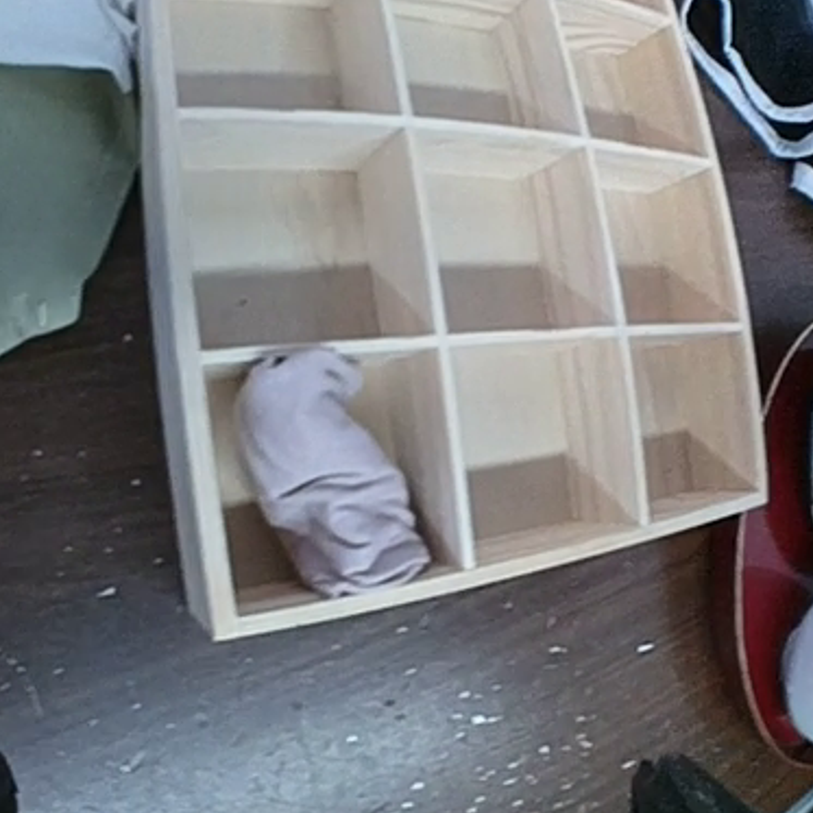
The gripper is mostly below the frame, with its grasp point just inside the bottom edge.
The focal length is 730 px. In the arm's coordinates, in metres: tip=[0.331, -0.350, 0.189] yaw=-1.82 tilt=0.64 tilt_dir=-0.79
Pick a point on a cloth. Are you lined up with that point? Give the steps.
Cloth: pixel (332, 495)
Where the gripper would land, going straight down: (156, 619)
Gap right in the image ≈ 0.052 m
Gap up in the image ≈ 0.046 m
Image right, in the arm's axes = (cos(yaw), sin(yaw)) = (cos(-1.82), sin(-1.82)) = (-0.247, -0.969)
Image up, in the arm's axes = (-sin(yaw), cos(yaw)) = (0.969, -0.247)
Move = gap right · image right + gap up · image up = 0.052 · (-0.247, -0.969) + 0.046 · (0.969, -0.247) = (0.032, -0.062) m
New position = tip + move = (0.331, -0.350) + (0.032, -0.062) = (0.363, -0.412) m
Length of the move = √(0.032² + (-0.062)²) = 0.070 m
Lined up (within 0.02 m)? 0.070 ≥ 0.02, so no
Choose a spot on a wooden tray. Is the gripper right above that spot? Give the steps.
Wooden tray: pixel (554, 343)
Where the gripper would land, going straight down: (156, 619)
Gap right in the image ≈ 0.150 m
Gap up in the image ≈ 0.106 m
Image right, in the arm's axes = (cos(yaw), sin(yaw)) = (cos(-1.82), sin(-1.82)) = (-0.247, -0.969)
Image up, in the arm's axes = (-sin(yaw), cos(yaw)) = (0.969, -0.247)
Move = gap right · image right + gap up · image up = 0.150 · (-0.247, -0.969) + 0.106 · (0.969, -0.247) = (0.066, -0.172) m
New position = tip + move = (0.331, -0.350) + (0.066, -0.172) = (0.397, -0.522) m
Length of the move = √(0.066² + (-0.172)²) = 0.184 m
Lined up (within 0.02 m)? 0.184 ≥ 0.02, so no
